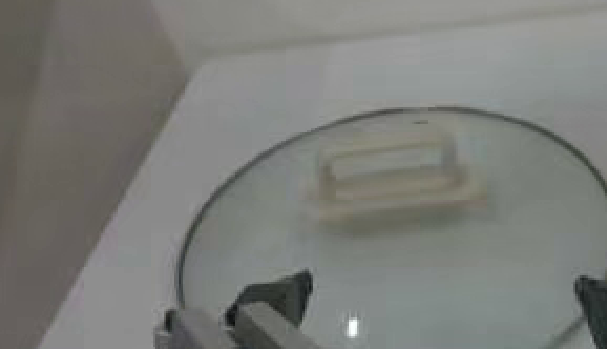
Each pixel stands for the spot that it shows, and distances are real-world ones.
Pixel x=179, y=202 and pixel x=11, y=215 sit about 45.1 centimeters from each other.
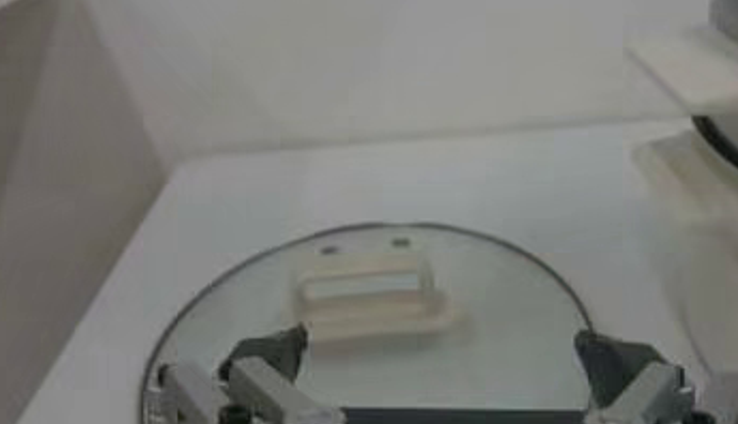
Pixel x=664, y=18 and pixel x=537, y=170 sit about 19.1 centimeters from each other.
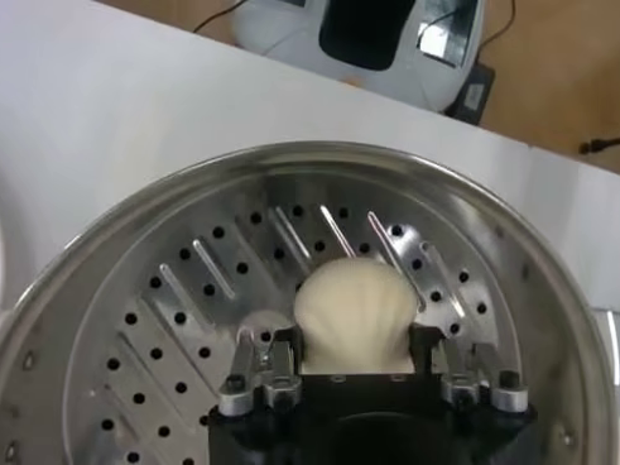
Pixel x=41, y=24 and pixel x=138, y=255 sit about 26.6 centimeters from each other.
